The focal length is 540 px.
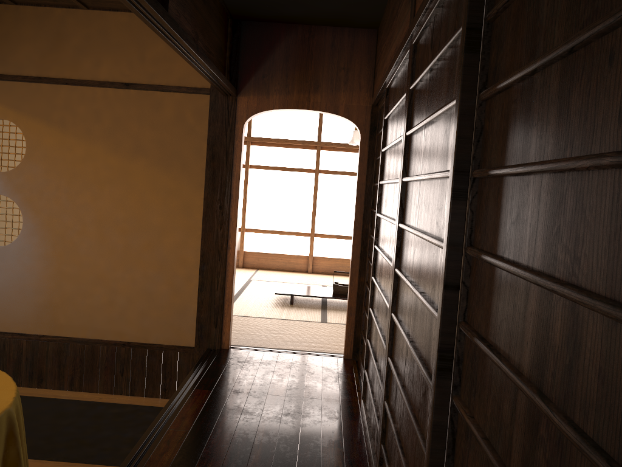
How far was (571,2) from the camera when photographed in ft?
2.90

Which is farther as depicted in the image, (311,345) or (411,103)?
(311,345)

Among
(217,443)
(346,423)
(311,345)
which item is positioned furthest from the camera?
(311,345)

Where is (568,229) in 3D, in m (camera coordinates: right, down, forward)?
(0.40, 0.02, 0.84)

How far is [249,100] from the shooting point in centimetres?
420

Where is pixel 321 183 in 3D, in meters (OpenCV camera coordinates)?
(0.25, -0.80, 12.63)

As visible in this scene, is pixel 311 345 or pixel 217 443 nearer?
pixel 217 443

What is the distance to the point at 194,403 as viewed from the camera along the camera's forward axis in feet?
10.6

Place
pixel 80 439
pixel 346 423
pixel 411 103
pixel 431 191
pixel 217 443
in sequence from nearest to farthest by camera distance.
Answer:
pixel 431 191 < pixel 411 103 < pixel 217 443 < pixel 346 423 < pixel 80 439

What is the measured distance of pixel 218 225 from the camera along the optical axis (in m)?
4.25

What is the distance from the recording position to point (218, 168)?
423 centimetres

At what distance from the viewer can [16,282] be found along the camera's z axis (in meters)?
4.33

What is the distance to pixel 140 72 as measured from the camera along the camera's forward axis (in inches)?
166

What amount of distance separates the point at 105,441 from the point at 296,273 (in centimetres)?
493

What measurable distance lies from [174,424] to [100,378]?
1.71 meters

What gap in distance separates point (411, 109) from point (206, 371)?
2.44 m

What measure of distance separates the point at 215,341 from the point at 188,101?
1905 millimetres

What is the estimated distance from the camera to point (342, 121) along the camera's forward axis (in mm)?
12675

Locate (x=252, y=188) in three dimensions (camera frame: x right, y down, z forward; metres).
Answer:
(-1.37, -0.68, 12.54)

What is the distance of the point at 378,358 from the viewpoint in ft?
9.12

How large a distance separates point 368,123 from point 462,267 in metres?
2.95

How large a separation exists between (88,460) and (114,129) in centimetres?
238

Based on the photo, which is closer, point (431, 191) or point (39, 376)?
point (431, 191)
